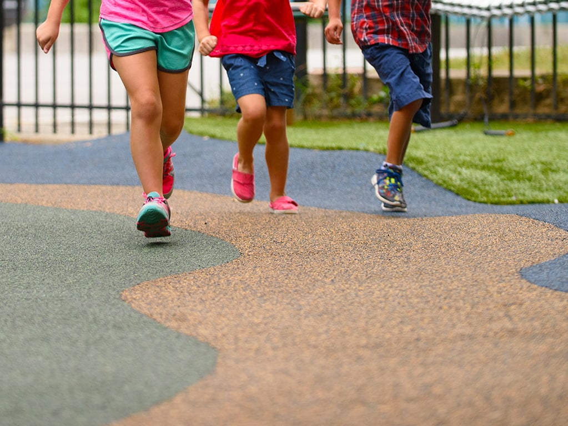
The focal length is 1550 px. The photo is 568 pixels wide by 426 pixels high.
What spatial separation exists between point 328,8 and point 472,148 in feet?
13.5

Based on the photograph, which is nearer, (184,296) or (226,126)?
(184,296)

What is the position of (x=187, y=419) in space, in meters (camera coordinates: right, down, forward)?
(-0.18, 0.39, 2.91)

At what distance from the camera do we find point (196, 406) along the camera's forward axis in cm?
302

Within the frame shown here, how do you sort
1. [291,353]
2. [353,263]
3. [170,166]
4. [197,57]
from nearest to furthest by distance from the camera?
1. [291,353]
2. [353,263]
3. [170,166]
4. [197,57]

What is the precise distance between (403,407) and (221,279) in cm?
199

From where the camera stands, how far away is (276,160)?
7863 mm

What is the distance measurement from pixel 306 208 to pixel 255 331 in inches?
178

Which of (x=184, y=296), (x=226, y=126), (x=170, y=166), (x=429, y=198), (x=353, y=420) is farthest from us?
(x=226, y=126)

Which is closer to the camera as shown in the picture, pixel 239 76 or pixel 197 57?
pixel 239 76

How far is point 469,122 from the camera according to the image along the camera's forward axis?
16609 mm

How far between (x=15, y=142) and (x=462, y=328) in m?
12.6

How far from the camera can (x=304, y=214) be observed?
775cm

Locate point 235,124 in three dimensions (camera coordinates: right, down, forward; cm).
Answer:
(-49, -89, 1567)

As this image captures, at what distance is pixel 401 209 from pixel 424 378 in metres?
4.85

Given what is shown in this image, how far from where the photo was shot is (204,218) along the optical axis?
293 inches

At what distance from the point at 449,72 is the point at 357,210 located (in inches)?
356

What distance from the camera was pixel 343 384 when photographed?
3219mm

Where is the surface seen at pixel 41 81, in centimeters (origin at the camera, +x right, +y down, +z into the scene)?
(-492, -267, 3152)

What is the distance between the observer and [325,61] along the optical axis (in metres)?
16.6

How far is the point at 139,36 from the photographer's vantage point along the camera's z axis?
6184 millimetres

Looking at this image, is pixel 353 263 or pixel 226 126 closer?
pixel 353 263

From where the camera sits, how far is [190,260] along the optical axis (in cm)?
550
